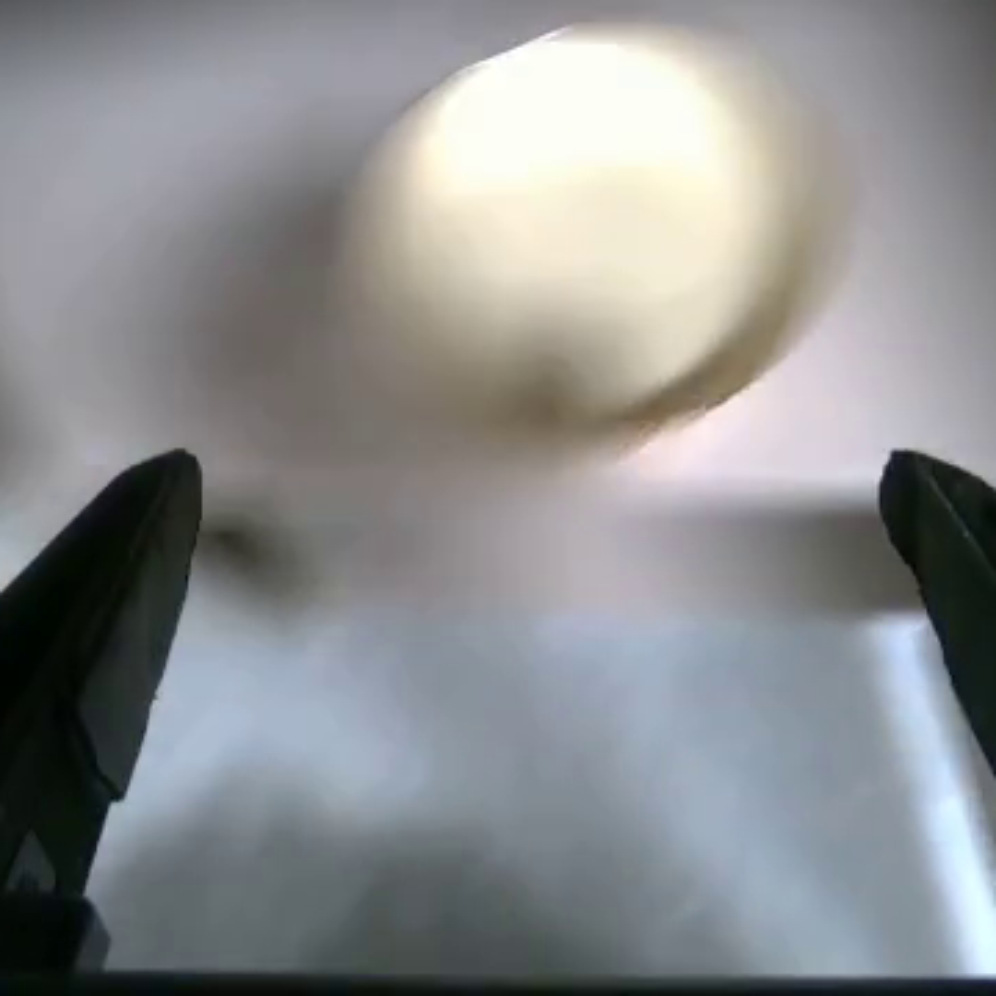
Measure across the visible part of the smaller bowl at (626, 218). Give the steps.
Real size ~ 15.6 cm
Edge pixels: (391, 336), (804, 130)
Size in pixels = sqrt((804 - 391)**2 + (336 - 130)**2) = 462 px
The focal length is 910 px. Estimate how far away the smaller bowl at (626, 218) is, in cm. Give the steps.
Distance from the camera = focal length * real size / size in pixels = 910 * 15.6 / 462 = 30.7 cm
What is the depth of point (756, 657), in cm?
66.9
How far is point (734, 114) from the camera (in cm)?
31.1
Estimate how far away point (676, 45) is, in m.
0.32
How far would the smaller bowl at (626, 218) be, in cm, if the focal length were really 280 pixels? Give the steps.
Distance from the camera = focal length * real size / size in pixels = 280 * 15.6 / 462 = 9.5 cm
